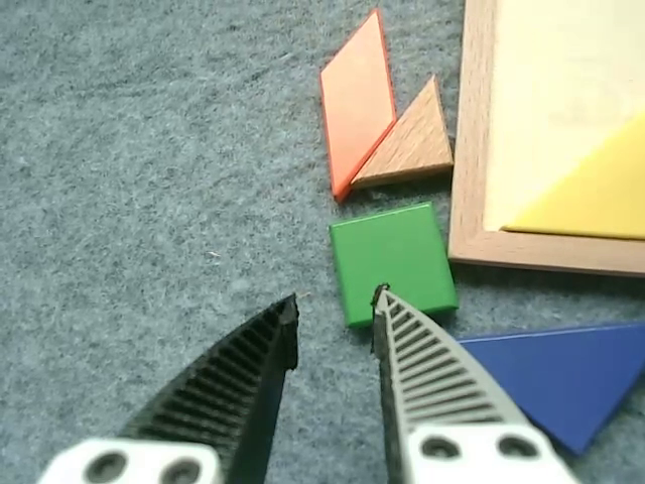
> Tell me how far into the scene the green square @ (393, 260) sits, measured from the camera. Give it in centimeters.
About 14.5 centimetres
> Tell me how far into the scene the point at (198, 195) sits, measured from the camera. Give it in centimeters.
About 17.8 centimetres
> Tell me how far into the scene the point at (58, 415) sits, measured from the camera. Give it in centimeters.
About 16.9 centimetres
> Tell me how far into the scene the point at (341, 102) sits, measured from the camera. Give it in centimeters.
About 16.2 centimetres
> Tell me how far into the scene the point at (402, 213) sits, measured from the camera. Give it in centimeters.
About 14.8 centimetres
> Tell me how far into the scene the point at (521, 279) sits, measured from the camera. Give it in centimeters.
About 14.4 centimetres
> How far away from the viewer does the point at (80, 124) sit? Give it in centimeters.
About 20.0 centimetres
